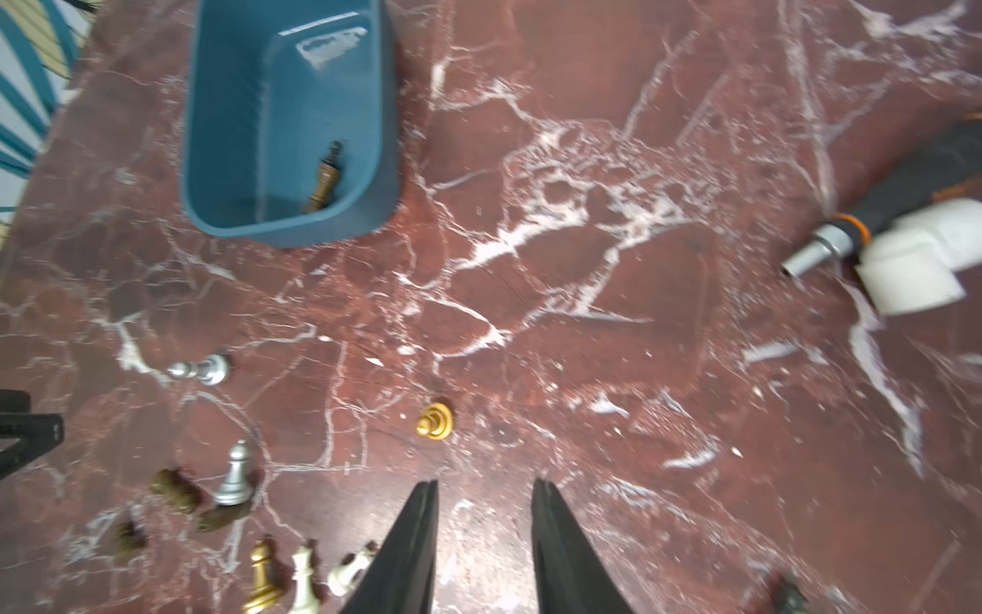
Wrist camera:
### Would you need to subtract from the silver pawn at (x=213, y=369)'s x-coordinate to reach the centre's x?
No

### If you scanned the image starting at its left edge, which would you reach last, the silver pawn at (x=213, y=369) or the gold pawn at (x=438, y=410)?
The gold pawn

### Would the teal storage box at (x=291, y=88) sit on the left once the photo is rotated through 180 degrees?
No

### If the teal storage box at (x=291, y=88) gets towed away from the middle of the image, which side goes first, left or right?
Left

